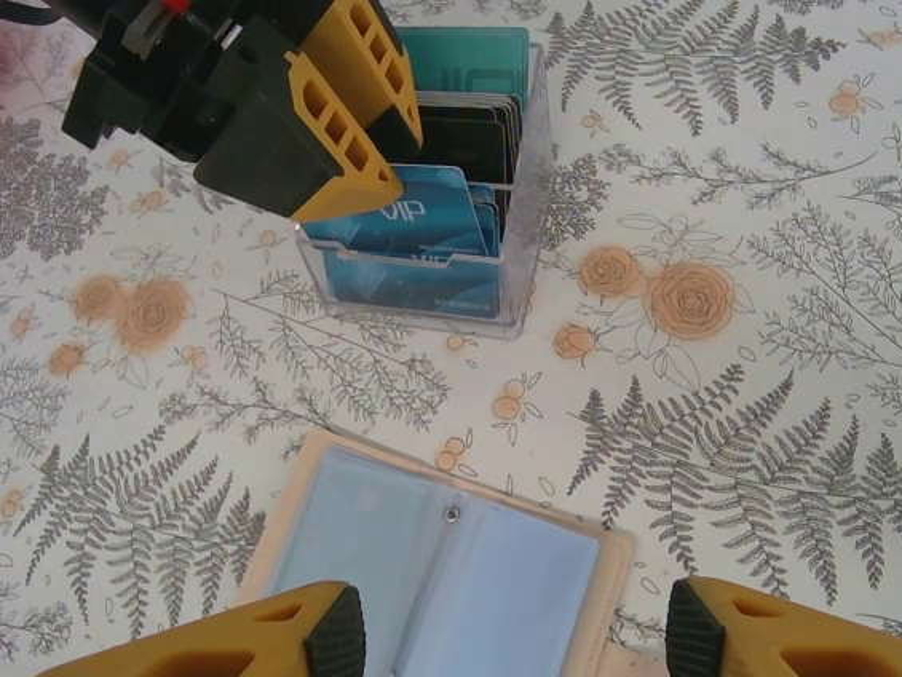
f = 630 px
my fingertips and the card located at (431, 224), less than 9.1cm apart?
Answer: No
